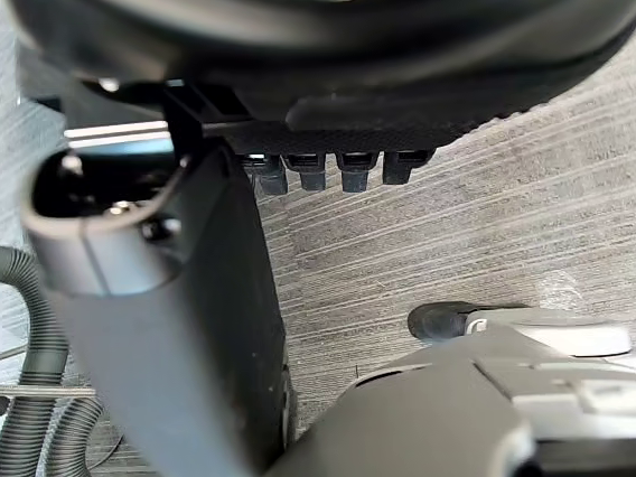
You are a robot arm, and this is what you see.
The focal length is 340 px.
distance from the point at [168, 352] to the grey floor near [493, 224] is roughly 614 millimetres
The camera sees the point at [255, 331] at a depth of 66 millimetres.
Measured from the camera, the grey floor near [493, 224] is 572 millimetres away.
